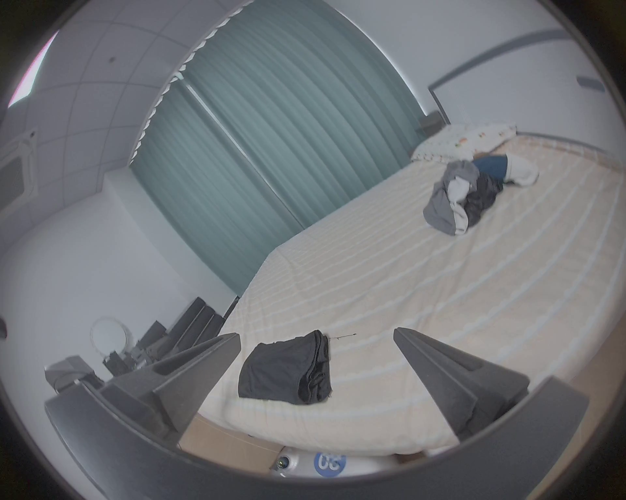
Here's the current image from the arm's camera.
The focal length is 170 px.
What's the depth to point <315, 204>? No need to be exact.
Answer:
approximately 174 cm
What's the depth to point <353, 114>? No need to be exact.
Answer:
approximately 125 cm
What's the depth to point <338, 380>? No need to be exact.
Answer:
approximately 31 cm
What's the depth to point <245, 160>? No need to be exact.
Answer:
approximately 156 cm
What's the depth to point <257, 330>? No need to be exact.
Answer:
approximately 67 cm
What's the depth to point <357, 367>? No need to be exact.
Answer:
approximately 31 cm
